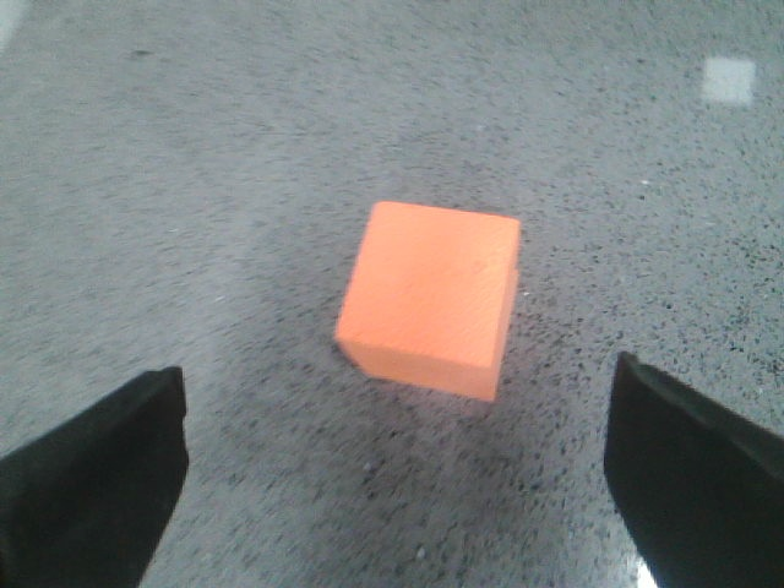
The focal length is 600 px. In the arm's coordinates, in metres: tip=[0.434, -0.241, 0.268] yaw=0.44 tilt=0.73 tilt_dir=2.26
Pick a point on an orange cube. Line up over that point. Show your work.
Orange cube: at (429, 300)
Going straight down, the gripper lands at: (456, 469)
Gap right in the image ≈ -0.004 m
Gap up in the image ≈ 0.056 m
Image right, in the arm's axes = (cos(yaw), sin(yaw)) = (cos(0.44), sin(0.44)) = (0.905, 0.426)
Image up, in the arm's axes = (-sin(yaw), cos(yaw)) = (-0.426, 0.905)
Move = gap right · image right + gap up · image up = -0.004 · (0.905, 0.426) + 0.056 · (-0.426, 0.905) = (-0.027, 0.049) m
New position = tip + move = (0.434, -0.241) + (-0.027, 0.049) = (0.407, -0.192) m
Distance to move = √((-0.027)² + 0.049²) = 0.056 m
Lined up to begin with (within 0.02 m)? 0.056 ≥ 0.02, so no
